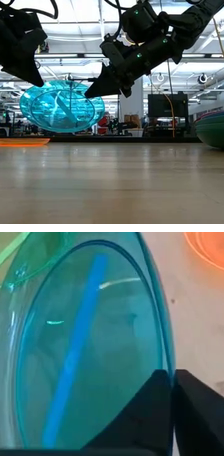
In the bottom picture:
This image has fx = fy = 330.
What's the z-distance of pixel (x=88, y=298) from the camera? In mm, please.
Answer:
157 mm.
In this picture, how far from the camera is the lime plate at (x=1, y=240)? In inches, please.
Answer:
14.4 in.
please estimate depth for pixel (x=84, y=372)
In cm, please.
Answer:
15.4 cm.
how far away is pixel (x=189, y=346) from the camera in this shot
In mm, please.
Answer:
243 mm.
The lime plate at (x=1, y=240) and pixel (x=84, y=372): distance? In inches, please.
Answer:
10.7 in.
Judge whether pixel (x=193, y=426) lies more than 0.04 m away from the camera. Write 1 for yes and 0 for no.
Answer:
1
